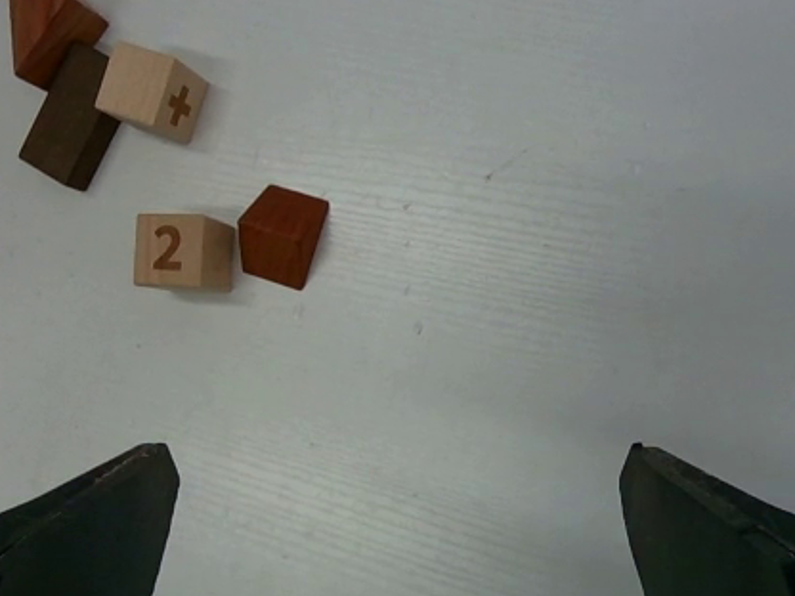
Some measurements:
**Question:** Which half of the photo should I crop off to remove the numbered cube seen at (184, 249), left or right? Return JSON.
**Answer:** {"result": "left"}

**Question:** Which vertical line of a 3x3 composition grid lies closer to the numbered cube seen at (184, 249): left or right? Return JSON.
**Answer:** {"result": "left"}

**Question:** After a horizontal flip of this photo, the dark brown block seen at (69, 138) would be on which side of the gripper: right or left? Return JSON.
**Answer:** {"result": "right"}

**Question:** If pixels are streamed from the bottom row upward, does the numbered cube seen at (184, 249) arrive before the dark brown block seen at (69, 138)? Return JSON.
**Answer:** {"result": "yes"}

